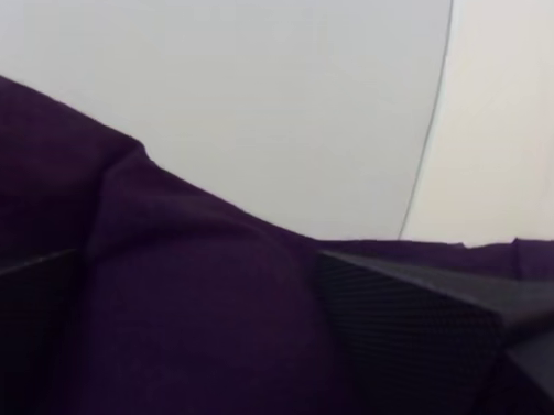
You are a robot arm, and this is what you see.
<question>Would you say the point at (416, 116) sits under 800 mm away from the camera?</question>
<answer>yes</answer>
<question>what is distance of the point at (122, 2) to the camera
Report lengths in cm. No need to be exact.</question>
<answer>Approximately 29 cm.</answer>
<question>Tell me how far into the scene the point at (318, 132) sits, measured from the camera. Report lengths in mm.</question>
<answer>The depth is 444 mm.</answer>
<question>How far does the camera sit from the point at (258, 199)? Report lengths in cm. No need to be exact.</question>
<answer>Somewhere near 44 cm.</answer>
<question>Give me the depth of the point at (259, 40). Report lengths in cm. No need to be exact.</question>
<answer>Somewhere near 36 cm.</answer>
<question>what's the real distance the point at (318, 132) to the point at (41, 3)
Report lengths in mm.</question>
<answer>Close to 332 mm.</answer>
